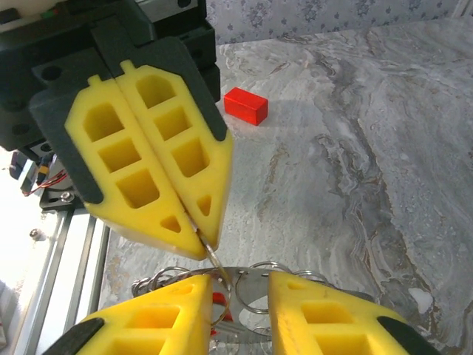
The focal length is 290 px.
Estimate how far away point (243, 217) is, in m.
0.320
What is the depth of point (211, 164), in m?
0.095
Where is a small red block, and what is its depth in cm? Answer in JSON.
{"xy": [242, 103], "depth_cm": 40.3}
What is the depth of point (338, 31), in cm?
59.4
